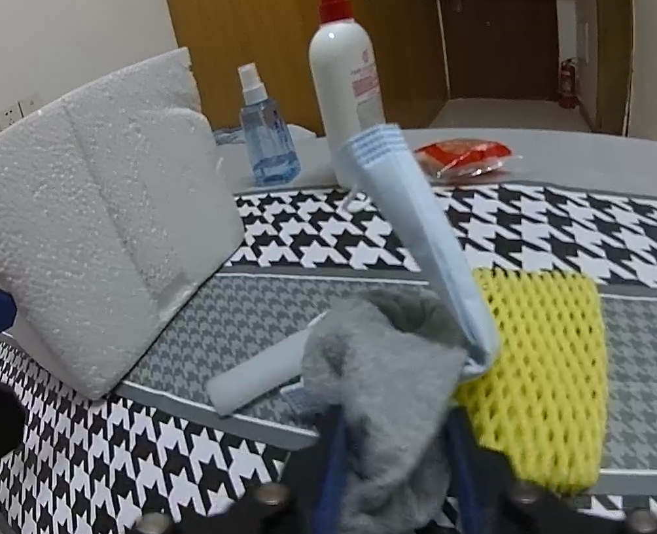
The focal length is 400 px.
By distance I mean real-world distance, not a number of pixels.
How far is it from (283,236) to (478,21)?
11.962 ft

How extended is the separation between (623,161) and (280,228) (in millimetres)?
324

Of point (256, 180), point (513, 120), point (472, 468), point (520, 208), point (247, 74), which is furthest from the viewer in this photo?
point (513, 120)

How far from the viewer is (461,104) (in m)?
3.280

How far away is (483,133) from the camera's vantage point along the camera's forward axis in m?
0.402

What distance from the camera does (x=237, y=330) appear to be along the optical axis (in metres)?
0.231

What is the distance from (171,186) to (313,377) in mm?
167

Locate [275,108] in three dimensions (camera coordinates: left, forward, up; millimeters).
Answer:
(57, 378, 159)

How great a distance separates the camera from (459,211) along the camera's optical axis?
0.279 m

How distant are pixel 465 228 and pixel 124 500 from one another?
0.260m

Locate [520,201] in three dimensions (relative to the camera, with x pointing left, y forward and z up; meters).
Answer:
(-0.139, 0.270, 0.051)

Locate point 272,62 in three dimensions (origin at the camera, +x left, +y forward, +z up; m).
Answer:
(0.232, 1.350, 0.760)

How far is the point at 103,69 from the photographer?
1.137 meters

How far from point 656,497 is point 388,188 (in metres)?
0.148

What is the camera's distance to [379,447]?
0.314 ft

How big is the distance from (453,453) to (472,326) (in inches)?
1.53

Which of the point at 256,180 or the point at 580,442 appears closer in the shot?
the point at 580,442

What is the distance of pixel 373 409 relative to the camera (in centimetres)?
10.3

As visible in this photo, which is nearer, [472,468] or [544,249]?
[472,468]

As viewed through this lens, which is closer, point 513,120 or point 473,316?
point 473,316

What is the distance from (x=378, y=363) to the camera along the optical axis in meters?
0.114

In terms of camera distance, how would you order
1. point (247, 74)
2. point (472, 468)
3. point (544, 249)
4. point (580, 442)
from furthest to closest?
point (247, 74) > point (544, 249) > point (580, 442) > point (472, 468)

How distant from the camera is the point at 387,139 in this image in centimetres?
12.9
